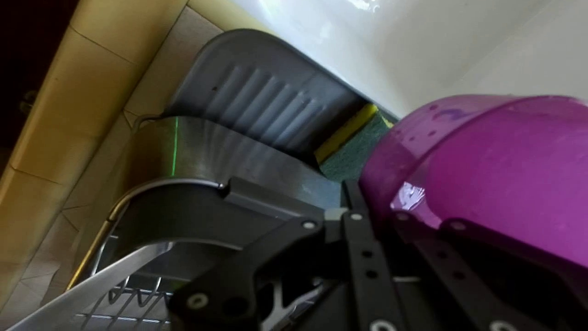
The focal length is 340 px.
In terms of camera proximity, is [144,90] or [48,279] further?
[48,279]

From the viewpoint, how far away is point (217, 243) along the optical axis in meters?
0.185

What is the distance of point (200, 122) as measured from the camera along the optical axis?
9.70 inches

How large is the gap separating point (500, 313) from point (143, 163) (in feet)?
0.664

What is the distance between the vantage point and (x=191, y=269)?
21.9 centimetres

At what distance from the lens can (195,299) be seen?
0.085 metres

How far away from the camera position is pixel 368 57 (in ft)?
1.458

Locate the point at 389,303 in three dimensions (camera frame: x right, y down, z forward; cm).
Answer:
(2.1, 3.1, 7.6)

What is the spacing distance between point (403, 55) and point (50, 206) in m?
0.490

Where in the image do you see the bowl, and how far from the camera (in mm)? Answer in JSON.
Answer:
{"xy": [399, 152], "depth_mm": 137}

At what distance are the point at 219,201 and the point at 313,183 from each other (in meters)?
0.098

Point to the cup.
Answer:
[514, 174]

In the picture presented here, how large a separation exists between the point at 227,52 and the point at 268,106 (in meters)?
0.054

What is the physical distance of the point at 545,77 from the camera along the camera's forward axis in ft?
1.743

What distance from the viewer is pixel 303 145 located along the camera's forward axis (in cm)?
30.1

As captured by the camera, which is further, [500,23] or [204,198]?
[500,23]

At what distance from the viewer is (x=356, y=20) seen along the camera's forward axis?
1.462 ft

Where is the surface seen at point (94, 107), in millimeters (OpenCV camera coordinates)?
(-168, -50, 280)
